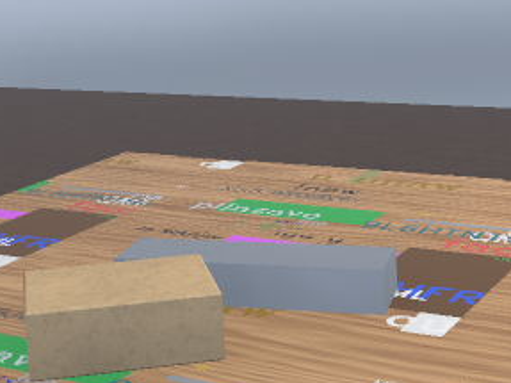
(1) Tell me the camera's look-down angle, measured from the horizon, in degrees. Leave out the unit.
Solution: 14
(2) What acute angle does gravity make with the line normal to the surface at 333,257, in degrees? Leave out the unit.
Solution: 0
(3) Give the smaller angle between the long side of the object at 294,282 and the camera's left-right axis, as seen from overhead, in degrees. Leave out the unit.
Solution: 16
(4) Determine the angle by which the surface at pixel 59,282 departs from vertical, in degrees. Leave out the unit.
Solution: 90
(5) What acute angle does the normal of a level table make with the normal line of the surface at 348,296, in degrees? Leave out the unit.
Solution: 90
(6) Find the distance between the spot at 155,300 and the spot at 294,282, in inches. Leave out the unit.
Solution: 3
